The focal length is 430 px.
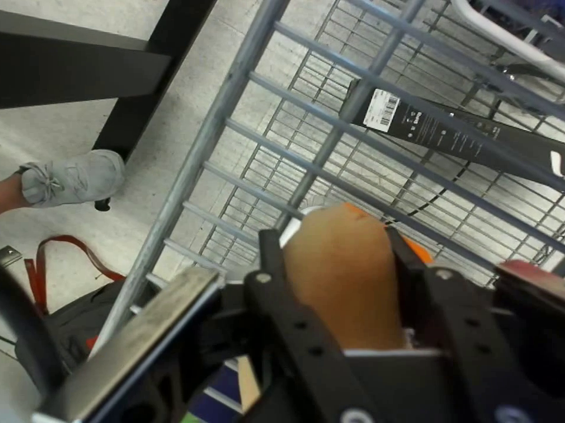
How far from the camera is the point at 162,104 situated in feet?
2.699

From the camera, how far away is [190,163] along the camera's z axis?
6.80 inches

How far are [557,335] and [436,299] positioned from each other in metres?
0.030

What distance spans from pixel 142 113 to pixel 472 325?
78.6 cm

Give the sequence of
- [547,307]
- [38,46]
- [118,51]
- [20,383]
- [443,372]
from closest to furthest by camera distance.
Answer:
[443,372] < [547,307] < [38,46] < [118,51] < [20,383]

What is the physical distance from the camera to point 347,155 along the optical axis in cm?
81.9

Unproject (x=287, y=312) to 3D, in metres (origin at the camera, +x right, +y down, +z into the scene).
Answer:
(0.001, 0.023, 0.099)

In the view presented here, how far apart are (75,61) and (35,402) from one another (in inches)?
35.43

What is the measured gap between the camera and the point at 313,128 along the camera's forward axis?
811 mm

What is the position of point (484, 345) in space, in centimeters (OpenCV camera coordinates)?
(4.1, 2.7, 9.0)

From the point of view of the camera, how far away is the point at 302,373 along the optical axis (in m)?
0.077

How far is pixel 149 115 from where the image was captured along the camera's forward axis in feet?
2.594

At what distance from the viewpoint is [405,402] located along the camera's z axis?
0.270 ft

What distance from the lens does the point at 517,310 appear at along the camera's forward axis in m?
0.120

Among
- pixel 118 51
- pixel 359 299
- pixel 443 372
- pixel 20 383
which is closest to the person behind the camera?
pixel 443 372

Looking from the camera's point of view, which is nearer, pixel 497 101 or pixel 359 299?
pixel 359 299

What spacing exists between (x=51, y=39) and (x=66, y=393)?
0.437 metres

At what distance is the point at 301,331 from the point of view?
0.302ft

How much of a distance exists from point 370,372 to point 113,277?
94.5 cm

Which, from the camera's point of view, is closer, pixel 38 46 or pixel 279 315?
pixel 279 315

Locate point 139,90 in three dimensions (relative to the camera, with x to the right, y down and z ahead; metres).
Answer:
(-0.234, -0.200, 0.696)

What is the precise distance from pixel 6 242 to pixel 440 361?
3.532 ft

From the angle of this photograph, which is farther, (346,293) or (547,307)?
(346,293)
